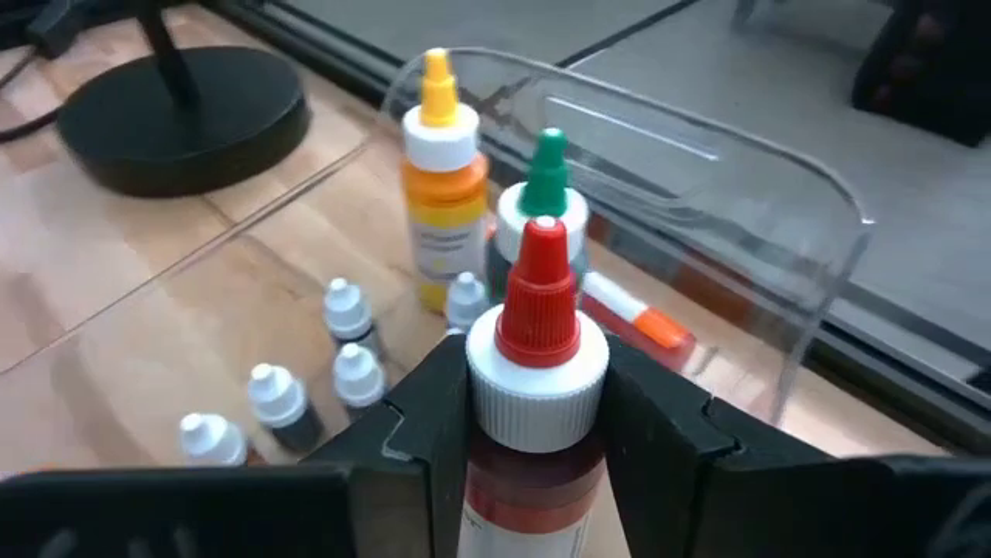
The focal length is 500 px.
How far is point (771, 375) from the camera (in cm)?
22.9
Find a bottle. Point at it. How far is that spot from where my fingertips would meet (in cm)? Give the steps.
Where the fingertips would meet: at (542, 361), depth ≈ 10.9 cm
Bottle: at (445, 165), depth ≈ 18.6 cm
Ahead = object depth - fingertip depth = 18.6 - 10.9 = 7.7 cm
Right of the fingertips ≈ -2.8 cm
Down from the fingertips ≈ -5.9 cm
Distance = √(ahead² + right² + down²) = √(7.7² + (-2.8)² + (-5.9)²) = 10.1 cm
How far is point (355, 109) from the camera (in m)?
0.375
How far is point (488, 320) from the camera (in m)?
0.100
